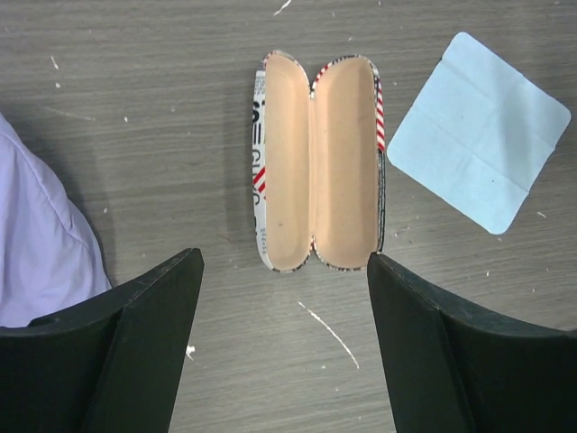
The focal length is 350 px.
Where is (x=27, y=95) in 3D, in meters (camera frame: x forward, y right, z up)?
(0.265, -0.198, 0.093)

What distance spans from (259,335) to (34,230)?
176mm

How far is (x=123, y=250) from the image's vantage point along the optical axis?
275mm

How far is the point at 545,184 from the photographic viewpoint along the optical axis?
0.325 meters

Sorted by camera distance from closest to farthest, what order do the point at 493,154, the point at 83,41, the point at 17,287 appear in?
the point at 17,287 → the point at 83,41 → the point at 493,154

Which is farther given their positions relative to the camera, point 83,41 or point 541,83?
point 541,83

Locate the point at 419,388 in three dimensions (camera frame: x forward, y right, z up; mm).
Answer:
(92, 34, -45)

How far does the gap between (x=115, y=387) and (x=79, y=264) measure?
19.4 cm

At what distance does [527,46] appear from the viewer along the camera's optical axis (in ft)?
1.058

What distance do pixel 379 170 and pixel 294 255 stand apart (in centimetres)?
9.2

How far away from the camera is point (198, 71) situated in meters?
0.283

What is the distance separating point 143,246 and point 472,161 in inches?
11.47

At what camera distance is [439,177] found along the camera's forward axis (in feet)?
1.019

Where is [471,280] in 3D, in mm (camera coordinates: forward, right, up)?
(315, 164, -57)

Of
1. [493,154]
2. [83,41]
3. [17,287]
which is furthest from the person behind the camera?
[493,154]

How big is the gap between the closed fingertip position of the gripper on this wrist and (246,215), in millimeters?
144

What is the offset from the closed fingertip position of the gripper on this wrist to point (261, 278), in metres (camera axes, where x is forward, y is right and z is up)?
(0.140, -0.020, -0.032)

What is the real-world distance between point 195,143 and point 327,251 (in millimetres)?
136

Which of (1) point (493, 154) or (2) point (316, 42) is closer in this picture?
(2) point (316, 42)

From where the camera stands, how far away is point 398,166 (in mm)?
306

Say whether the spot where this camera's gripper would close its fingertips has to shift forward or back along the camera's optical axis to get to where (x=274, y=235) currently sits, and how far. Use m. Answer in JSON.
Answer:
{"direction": "forward", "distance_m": 0.131}

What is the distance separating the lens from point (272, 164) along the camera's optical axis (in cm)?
28.8

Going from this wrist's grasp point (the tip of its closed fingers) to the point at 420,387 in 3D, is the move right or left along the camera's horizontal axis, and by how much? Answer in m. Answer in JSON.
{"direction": "right", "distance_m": 0.037}

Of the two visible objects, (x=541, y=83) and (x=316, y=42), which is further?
(x=541, y=83)

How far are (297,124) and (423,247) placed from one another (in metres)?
0.152

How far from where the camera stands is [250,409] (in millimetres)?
289

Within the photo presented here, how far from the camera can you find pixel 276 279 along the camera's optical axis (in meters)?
0.292
